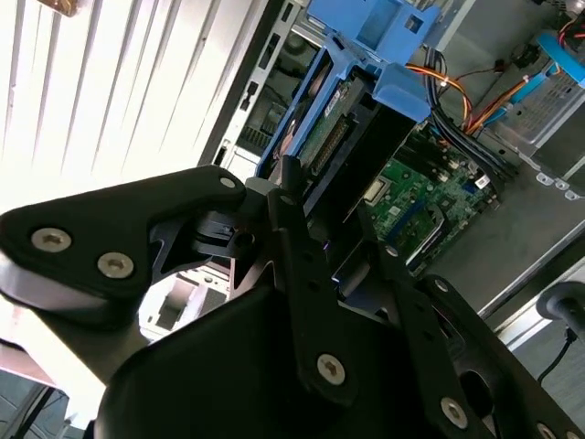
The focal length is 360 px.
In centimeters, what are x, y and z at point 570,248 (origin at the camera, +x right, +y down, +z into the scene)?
(26.4, 2.9, 33.8)

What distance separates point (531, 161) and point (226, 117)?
27.3 centimetres

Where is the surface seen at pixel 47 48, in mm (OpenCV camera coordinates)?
(-295, -204, 431)

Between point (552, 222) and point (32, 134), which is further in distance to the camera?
point (32, 134)

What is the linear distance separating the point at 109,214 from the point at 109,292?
0.022 m

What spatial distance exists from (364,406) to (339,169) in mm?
80

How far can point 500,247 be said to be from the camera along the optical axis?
43.6 cm

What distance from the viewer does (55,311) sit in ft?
0.211

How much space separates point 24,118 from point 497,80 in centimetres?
60.4

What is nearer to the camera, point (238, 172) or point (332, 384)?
point (332, 384)

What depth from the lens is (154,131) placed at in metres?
0.481

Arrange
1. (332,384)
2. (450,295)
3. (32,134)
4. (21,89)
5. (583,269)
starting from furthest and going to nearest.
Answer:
(583,269)
(32,134)
(21,89)
(450,295)
(332,384)

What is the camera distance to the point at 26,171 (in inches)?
20.51

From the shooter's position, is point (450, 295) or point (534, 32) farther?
point (534, 32)

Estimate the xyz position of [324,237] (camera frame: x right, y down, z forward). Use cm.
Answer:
(1.3, 0.8, 14.0)

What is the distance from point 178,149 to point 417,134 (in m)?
0.312

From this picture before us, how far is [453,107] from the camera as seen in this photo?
1.438 ft

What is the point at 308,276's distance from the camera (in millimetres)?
85

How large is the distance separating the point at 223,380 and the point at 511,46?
485 millimetres

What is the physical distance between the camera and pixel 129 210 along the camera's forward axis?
0.081 m

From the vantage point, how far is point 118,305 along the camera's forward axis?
6.4 centimetres

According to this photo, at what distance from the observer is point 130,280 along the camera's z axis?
0.219 ft

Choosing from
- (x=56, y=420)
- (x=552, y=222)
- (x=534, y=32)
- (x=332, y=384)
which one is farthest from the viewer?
(x=56, y=420)
